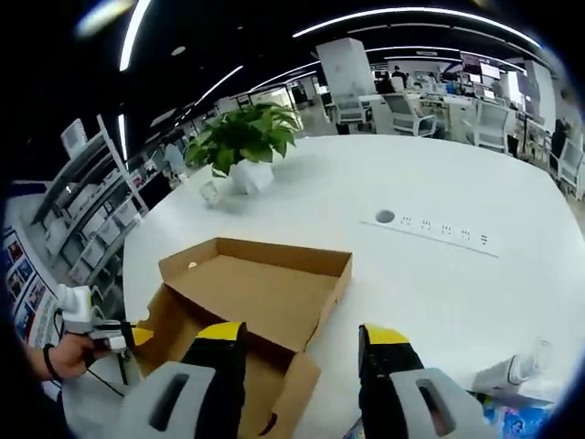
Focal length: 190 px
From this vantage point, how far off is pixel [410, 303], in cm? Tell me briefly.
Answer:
The camera is separated from pixel [410, 303] by 22.5 cm.
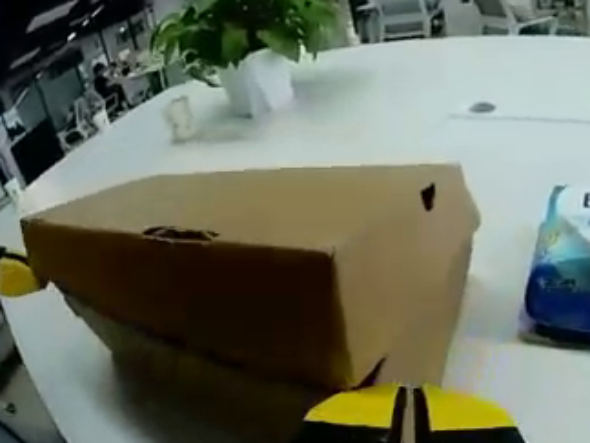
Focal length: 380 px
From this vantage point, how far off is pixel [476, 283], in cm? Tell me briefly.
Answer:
The camera is separated from pixel [476, 283] by 24.3 cm.
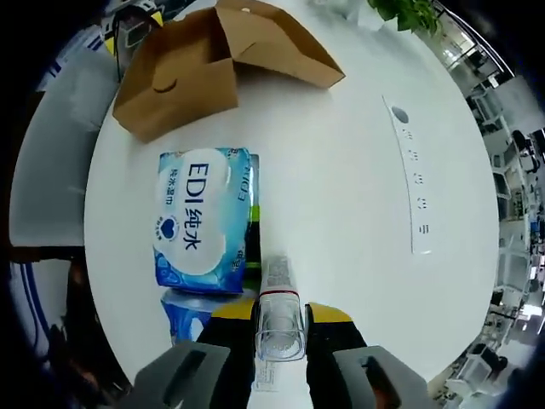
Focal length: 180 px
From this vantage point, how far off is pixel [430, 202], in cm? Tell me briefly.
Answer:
The camera is separated from pixel [430, 202] by 23.5 cm.
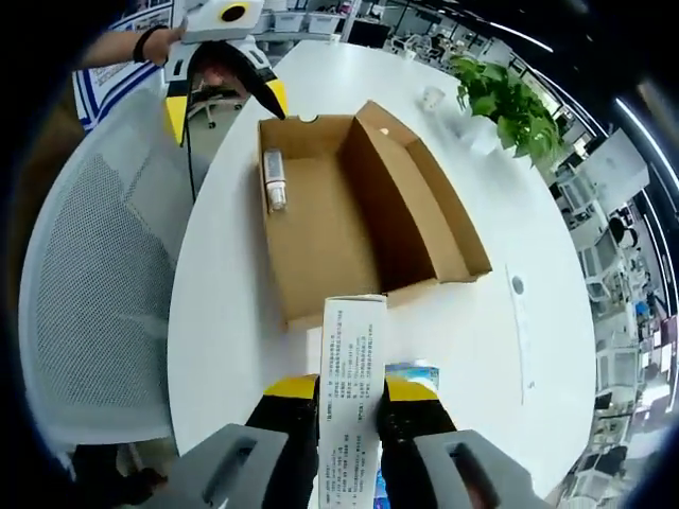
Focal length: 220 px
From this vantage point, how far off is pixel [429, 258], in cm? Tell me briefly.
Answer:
The camera is separated from pixel [429, 258] by 22.4 cm.
